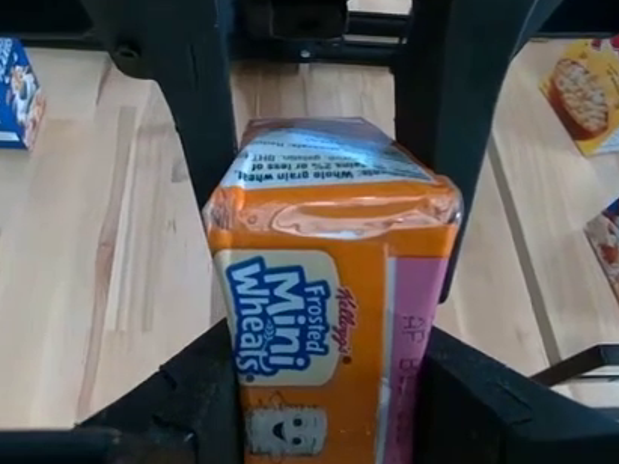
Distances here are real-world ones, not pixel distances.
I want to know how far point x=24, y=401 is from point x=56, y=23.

33.7 cm

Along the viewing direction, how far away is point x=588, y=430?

5.7 cm

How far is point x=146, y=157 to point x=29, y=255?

14.6 cm

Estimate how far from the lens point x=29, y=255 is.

41.8 cm

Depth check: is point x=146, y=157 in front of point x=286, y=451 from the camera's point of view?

Nope

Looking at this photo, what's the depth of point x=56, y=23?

12.2 cm

